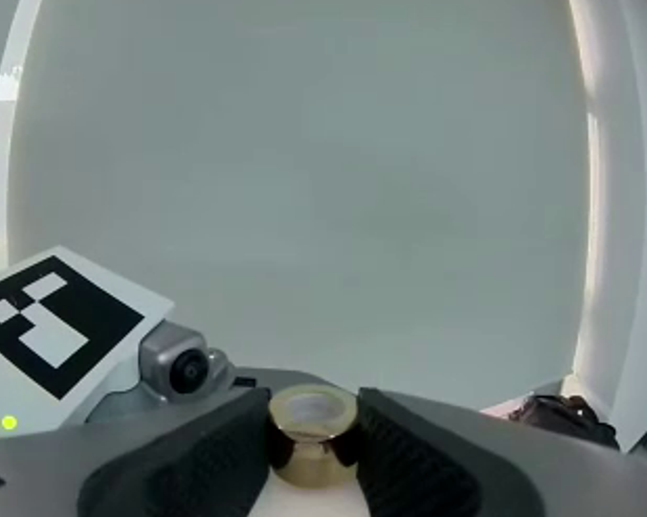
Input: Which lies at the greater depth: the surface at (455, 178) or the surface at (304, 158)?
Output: The surface at (455, 178) is the farther one.
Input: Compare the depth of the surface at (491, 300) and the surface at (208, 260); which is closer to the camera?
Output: Looks like the surface at (208, 260).
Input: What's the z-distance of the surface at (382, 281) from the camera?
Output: Estimated at 72.6 cm.
